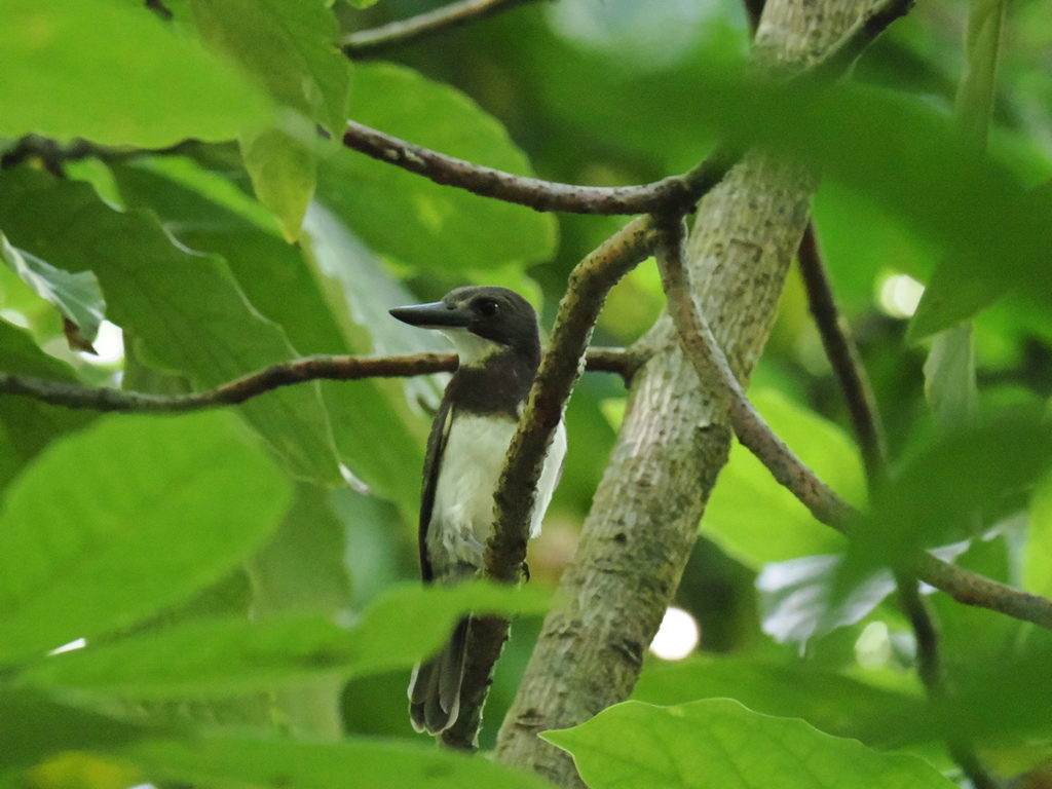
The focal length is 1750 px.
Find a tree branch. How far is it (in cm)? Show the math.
Location: (534, 451)
Edges: (450, 746), (627, 224)
Size in pixels = √((627 − 450)² + (746 − 224)²) = 551 px
Real size ≈ 23.3 cm
Distance from the camera = focal length × real size / size in pixels = 1750 × 23.3 / 551 = 74.0 cm
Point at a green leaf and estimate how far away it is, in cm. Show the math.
Location: (276, 646)
Edges: (20, 680), (546, 604)
Size in pixels = √((546 − 20)² + (680 − 604)²) = 531 px
Real size ≈ 14.6 cm
Distance from the camera = focal length × real size / size in pixels = 1750 × 14.6 / 531 = 48.1 cm
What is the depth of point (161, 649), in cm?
48.3
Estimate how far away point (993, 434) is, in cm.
45.6
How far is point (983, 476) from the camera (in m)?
0.45
